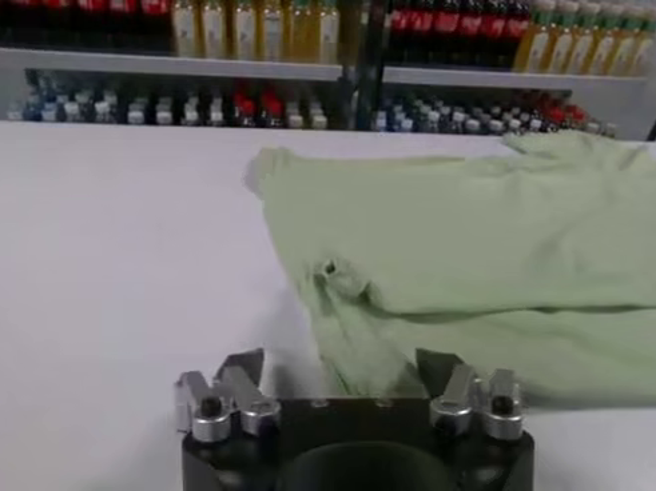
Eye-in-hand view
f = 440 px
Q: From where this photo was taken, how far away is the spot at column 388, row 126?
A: 1366 millimetres.
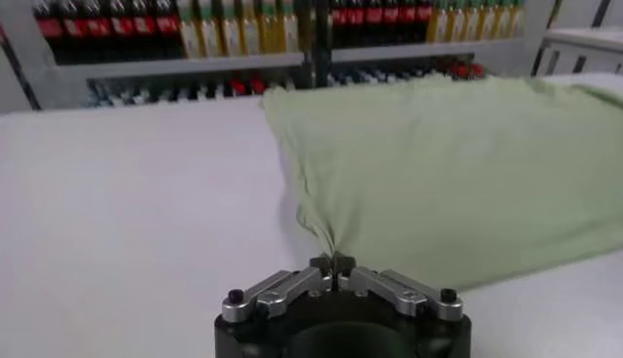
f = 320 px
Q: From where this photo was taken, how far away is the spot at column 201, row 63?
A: 1150 millimetres.
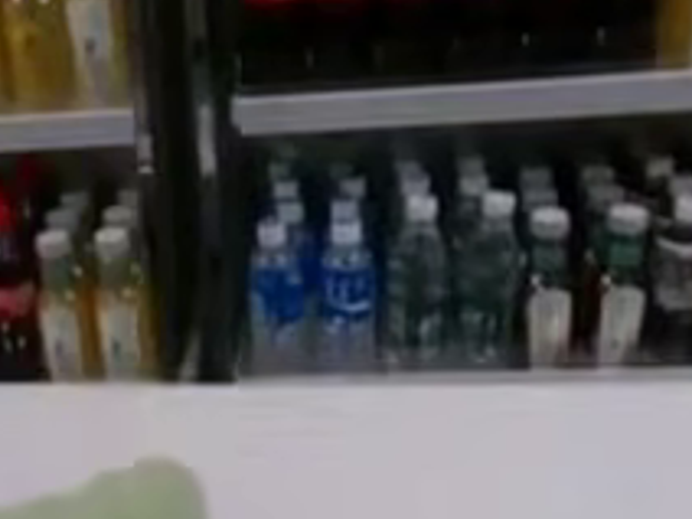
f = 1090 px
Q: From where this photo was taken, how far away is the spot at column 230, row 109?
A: 1131 millimetres.
